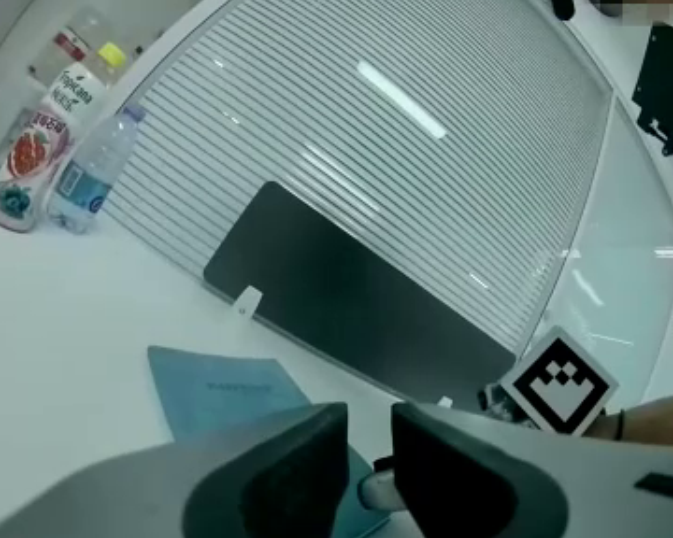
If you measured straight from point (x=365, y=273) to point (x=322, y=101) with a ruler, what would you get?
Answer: approximately 41.4 cm
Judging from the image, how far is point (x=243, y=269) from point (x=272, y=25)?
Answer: approximately 60.7 cm
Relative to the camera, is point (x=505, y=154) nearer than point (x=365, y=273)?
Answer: nope
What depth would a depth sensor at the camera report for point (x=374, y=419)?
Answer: approximately 42.4 cm
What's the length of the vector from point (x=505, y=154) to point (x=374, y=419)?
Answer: approximately 78.9 cm
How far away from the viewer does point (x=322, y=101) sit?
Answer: approximately 60.2 cm
